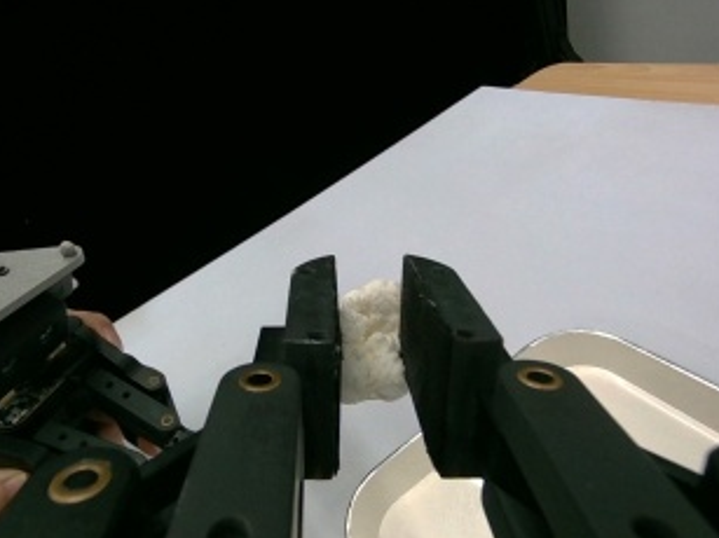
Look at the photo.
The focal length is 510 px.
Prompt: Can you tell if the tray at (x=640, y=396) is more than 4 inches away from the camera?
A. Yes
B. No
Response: A.

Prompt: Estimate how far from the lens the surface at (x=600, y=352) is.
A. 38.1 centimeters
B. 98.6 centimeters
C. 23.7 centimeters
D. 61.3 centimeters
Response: C.

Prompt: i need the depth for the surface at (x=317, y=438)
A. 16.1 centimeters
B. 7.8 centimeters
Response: B.

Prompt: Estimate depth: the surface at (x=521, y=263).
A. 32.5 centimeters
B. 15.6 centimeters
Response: A.

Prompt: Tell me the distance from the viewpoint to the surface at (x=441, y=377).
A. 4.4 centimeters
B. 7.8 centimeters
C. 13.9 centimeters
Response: B.

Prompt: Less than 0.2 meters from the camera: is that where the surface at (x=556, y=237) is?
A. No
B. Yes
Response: A.

